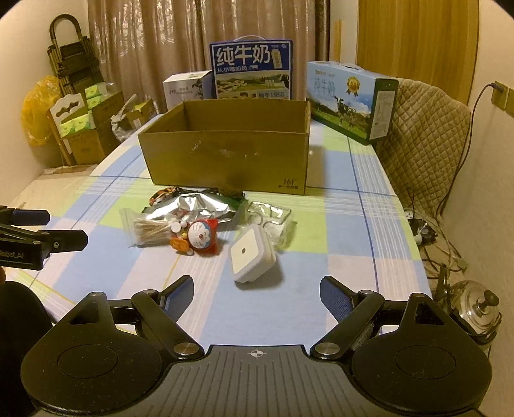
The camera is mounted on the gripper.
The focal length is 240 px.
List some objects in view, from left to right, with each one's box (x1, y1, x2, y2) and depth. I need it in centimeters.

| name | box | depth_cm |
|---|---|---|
| brown cardboard box | [65, 119, 120, 165] | 113.3 |
| clear plastic bag | [120, 208, 175, 247] | 35.6 |
| brown cardboard box | [126, 99, 157, 129] | 114.9 |
| brown cardboard box | [139, 99, 310, 195] | 39.6 |
| white cardboard box | [163, 70, 215, 110] | 60.4 |
| red Doraemon toy | [187, 219, 218, 254] | 33.7 |
| blue milk carton box | [210, 39, 293, 99] | 56.6 |
| white square box | [230, 224, 276, 283] | 29.5 |
| blue milk carton box | [307, 62, 398, 145] | 57.0 |
| beige quilted chair | [376, 79, 470, 218] | 73.4 |

